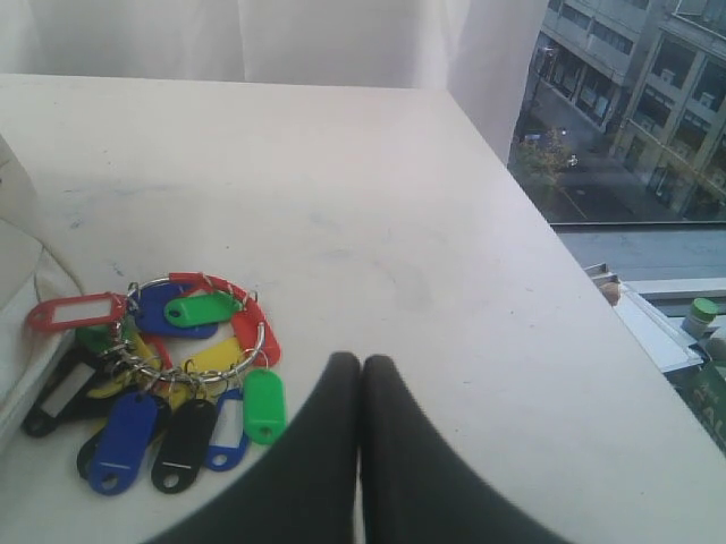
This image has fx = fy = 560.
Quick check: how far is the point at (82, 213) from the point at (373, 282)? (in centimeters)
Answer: Roughly 24 cm.
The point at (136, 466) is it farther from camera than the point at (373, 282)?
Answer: no
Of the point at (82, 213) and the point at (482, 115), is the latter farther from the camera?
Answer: yes
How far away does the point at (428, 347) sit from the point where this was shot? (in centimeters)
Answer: Around 36 cm.
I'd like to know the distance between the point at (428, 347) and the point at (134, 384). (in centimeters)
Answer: Close to 18 cm.
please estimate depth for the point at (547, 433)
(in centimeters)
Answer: The camera is 31 cm from the point at (547, 433).
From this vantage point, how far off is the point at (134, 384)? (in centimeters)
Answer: It's roughly 31 cm from the lens.
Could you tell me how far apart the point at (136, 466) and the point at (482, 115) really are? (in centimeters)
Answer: Best guess: 68 cm.
